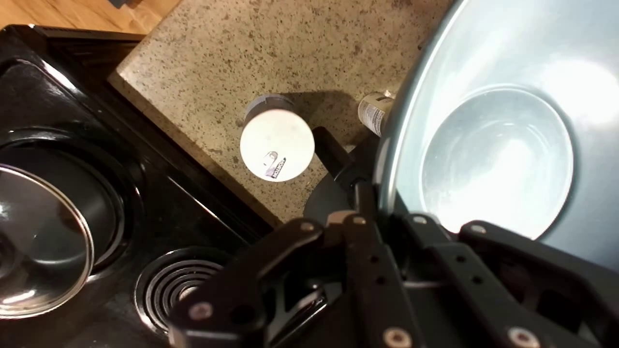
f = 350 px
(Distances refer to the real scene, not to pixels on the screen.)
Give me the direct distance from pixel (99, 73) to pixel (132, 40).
306mm

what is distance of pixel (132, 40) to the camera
748mm

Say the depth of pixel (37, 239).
460mm

